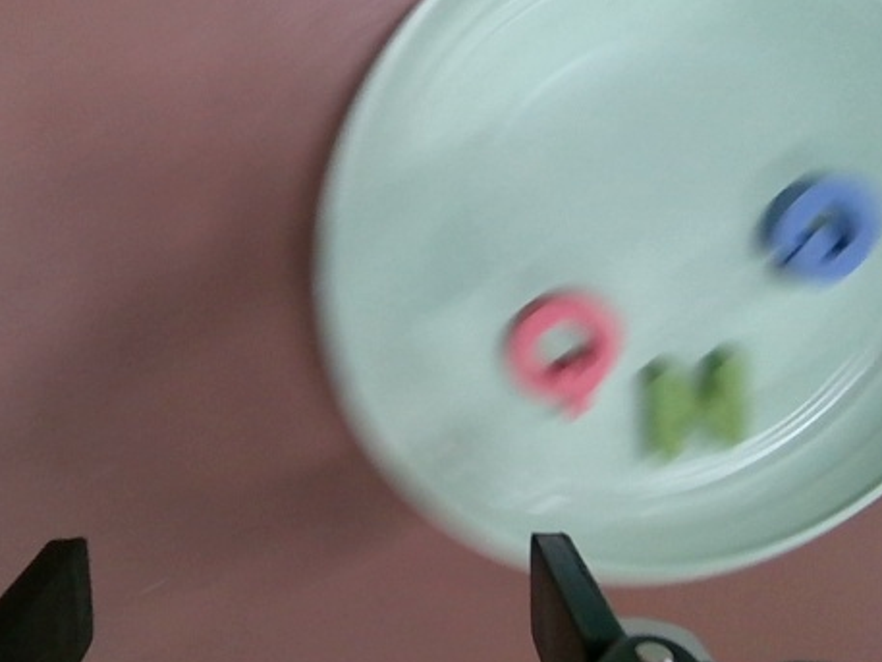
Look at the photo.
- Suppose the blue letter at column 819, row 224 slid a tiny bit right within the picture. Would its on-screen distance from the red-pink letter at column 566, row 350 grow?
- yes
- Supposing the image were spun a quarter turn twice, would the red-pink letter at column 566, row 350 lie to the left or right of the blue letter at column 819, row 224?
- right
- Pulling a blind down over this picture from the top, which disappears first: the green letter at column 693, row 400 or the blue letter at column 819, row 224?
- the blue letter
